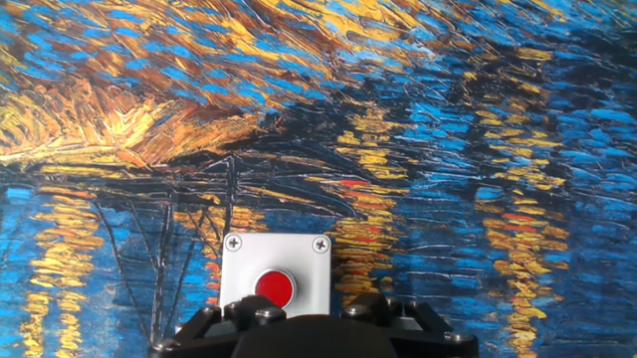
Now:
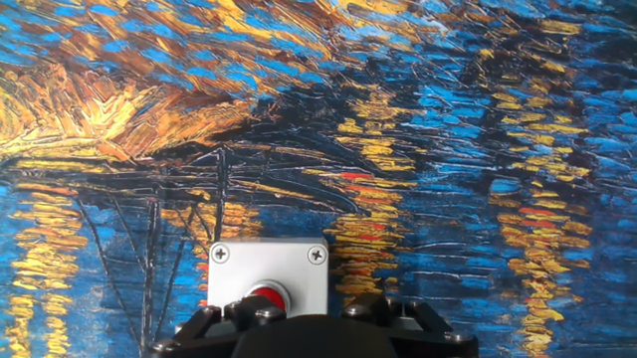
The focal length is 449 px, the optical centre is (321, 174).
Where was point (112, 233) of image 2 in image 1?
[127, 234]
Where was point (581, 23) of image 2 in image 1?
[552, 50]
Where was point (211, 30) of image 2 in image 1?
[225, 52]
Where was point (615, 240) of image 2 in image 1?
[590, 243]
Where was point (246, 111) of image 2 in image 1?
[254, 124]
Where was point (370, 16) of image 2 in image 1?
[366, 42]
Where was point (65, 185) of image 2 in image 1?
[84, 189]
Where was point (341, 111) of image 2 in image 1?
[341, 125]
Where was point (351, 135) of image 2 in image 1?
[350, 146]
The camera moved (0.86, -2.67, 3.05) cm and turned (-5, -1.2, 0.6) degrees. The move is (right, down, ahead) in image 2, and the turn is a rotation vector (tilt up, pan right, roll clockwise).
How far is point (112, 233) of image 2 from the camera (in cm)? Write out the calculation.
Match in image 1: (127, 234)
Lens distortion: small
Corrected for the turn = (127, 234) rotated by (5, 1.2, -0.6) degrees = (140, 196)
Parallax in y = 196 - 233 = -37 px
Pixels from centre = 196 - 174 = 22 px
Depth = (focal length · move down - pixels from centre · move ahead) / parallax = (449 · (-2.67) - 22 · 3.05) / (-37) = (-1198.83 - 67.1) / (-37) = -1265.93 / (-37) = 34.2 cm
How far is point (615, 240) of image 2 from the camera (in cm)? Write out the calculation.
Match in image 1: (590, 243)
Lens distortion: small
Corrected for the turn = (590, 243) rotated by (5, 1.2, -0.6) degrees = (601, 201)
Parallax in y = 201 - 240 = -39 px
Pixels from centre = 201 - 174 = 27 px
Depth = (focal length · move down - pixels from centre · move ahead) / parallax = (449 · (-2.67) - 27 · 3.05) / (-39) = (-1198.83 - 82.35) / (-39) = -1281.18 / (-39) = 32.9 cm
